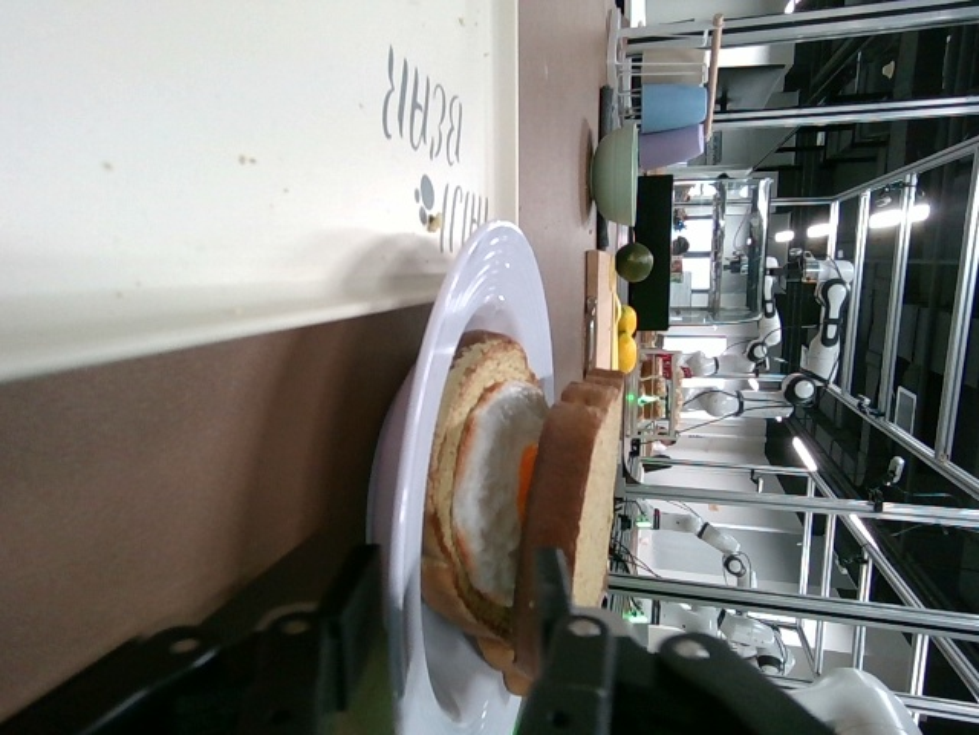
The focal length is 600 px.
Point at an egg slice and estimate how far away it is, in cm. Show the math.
Location: (497, 447)
Opposite edges: (474, 587), (512, 382)
Apparent size = sqrt((512 - 474)^2 + (587 - 382)^2) = 208 px
Real size ≈ 8.0 cm
Depth = focal length * real size / apparent size = 600 * 8.0 / 208 = 23.1 cm
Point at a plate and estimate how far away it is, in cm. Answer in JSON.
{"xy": [447, 689], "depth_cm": 21.0}
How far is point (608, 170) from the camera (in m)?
0.770
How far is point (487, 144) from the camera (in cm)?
30.8
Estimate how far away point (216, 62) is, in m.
0.118
